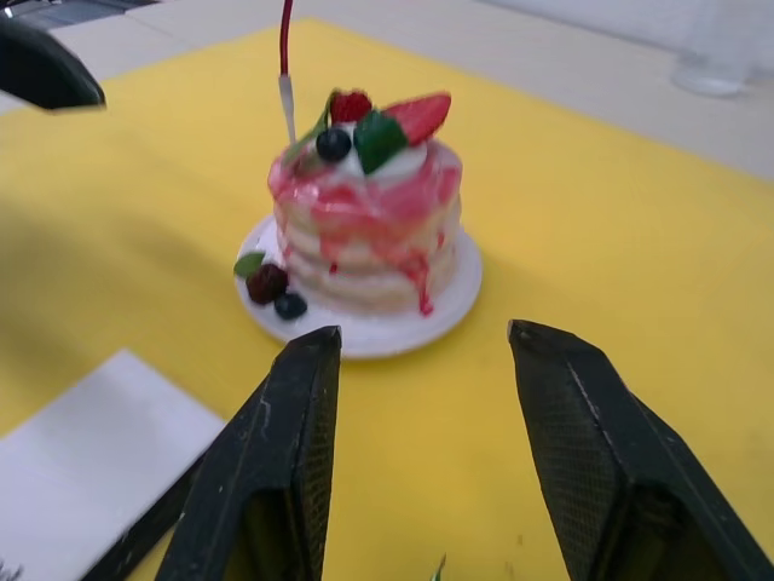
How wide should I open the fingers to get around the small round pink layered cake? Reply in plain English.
The small round pink layered cake has a width of 7.8 cm.
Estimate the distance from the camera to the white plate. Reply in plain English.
The scene depth at the white plate is 20.4 cm.
